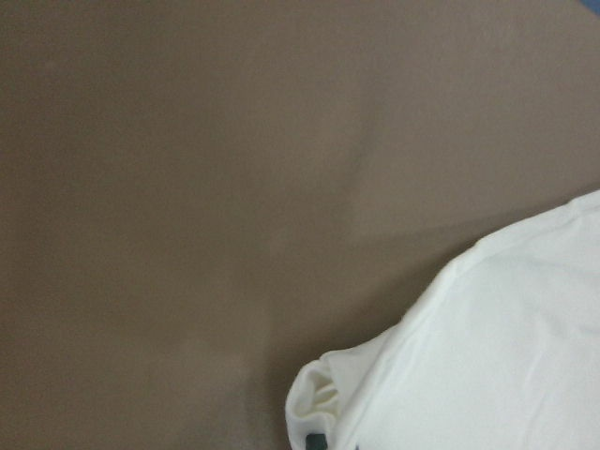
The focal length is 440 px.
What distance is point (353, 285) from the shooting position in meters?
0.177

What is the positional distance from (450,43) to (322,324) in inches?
4.86

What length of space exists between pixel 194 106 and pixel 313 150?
0.047 m

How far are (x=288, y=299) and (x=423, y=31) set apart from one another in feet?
0.388

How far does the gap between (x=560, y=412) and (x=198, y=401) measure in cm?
16.3

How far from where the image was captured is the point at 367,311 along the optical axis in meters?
0.179

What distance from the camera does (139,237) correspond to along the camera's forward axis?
0.529 feet

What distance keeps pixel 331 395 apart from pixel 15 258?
12.5 cm

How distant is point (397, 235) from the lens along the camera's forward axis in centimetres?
17.8

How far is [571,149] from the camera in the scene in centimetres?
18.7

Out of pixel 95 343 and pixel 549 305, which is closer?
pixel 95 343

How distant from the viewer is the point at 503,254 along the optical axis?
18.6 cm

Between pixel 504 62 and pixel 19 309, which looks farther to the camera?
pixel 504 62

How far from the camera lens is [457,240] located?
7.17 inches

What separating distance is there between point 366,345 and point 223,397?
60 mm

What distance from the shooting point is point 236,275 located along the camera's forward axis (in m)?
0.168

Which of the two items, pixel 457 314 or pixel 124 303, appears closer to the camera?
pixel 124 303

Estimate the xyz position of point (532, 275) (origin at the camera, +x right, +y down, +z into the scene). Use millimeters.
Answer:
(101, 21, 190)

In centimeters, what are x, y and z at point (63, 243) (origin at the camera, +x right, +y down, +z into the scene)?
(-8.6, 0.6, 15.7)

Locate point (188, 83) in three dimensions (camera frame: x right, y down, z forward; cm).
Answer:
(-4.1, -5.2, 15.9)

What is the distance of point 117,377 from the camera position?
6.49 inches
